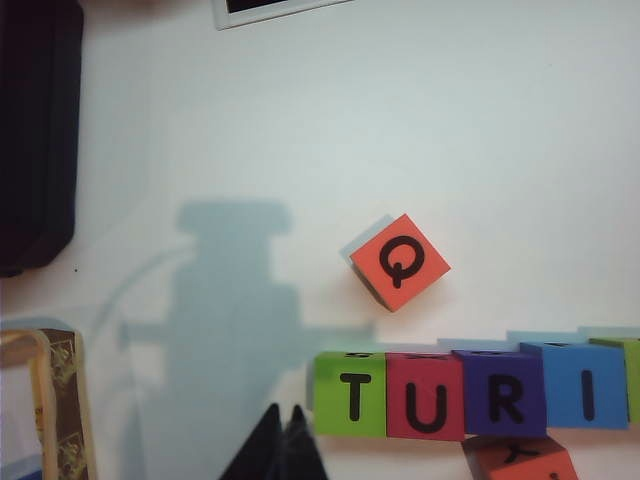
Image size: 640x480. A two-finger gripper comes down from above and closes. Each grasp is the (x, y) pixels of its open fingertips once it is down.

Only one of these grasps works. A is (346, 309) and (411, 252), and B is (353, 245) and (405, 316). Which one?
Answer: B

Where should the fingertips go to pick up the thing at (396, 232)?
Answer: [[360, 295], [435, 236]]

